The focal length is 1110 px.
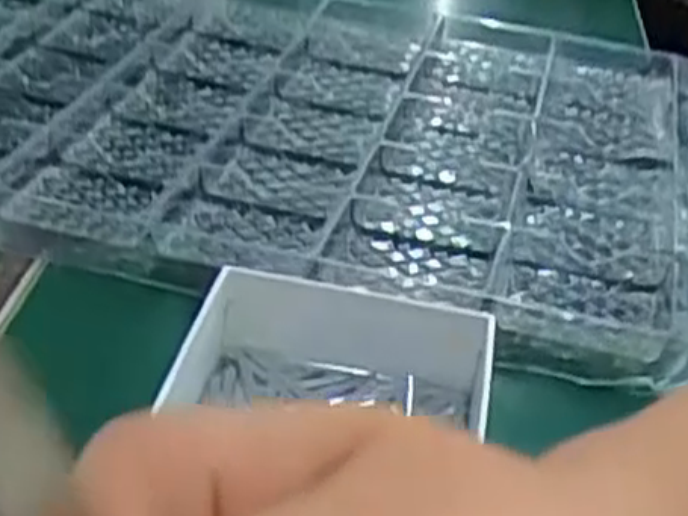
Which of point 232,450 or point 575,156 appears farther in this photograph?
point 575,156

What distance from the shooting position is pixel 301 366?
16.60 inches

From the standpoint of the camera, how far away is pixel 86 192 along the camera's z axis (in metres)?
0.484

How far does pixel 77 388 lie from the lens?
0.504 metres

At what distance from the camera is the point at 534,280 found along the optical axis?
460 mm

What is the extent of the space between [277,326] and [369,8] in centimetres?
32.2

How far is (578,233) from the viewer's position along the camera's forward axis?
50.4cm

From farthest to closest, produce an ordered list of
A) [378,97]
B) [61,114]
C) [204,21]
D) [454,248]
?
[204,21] > [378,97] > [61,114] > [454,248]

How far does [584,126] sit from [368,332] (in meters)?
0.244

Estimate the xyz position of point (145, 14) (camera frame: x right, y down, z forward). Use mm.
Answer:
(-119, -145, 667)

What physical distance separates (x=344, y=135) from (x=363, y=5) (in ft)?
0.495

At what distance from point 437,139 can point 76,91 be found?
0.186 m

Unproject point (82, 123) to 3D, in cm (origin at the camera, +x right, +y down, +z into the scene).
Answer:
(-12.7, -6.5, 53.7)

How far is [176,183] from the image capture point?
49.8 cm

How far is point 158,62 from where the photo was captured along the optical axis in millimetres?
596

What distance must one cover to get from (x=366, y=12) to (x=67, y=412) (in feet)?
1.026

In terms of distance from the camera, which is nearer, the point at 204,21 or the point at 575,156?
the point at 575,156

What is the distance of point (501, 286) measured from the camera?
0.454 metres

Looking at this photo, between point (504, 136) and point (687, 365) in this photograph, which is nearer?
point (687, 365)

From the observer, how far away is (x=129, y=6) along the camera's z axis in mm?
679

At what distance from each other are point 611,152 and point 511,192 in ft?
0.265

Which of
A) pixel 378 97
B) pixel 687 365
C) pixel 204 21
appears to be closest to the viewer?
pixel 687 365

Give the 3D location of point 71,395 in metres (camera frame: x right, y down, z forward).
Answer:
(-0.127, 0.064, 0.509)
